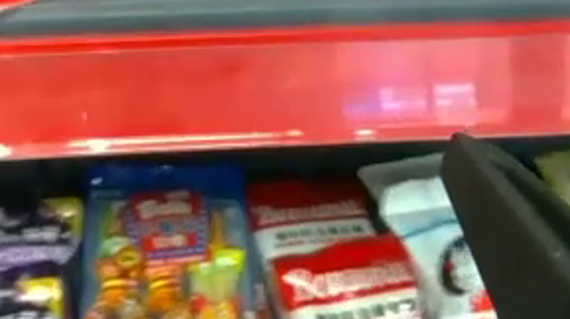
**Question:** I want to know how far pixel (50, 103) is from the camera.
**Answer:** approximately 7.9 in

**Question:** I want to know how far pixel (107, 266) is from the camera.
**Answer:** approximately 22.1 in

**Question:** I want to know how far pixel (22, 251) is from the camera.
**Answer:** approximately 22.8 in

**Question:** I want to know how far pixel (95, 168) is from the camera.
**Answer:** approximately 25.0 in

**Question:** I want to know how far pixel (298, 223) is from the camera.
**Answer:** approximately 25.7 in

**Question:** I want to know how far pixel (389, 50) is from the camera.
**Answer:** approximately 8.8 in

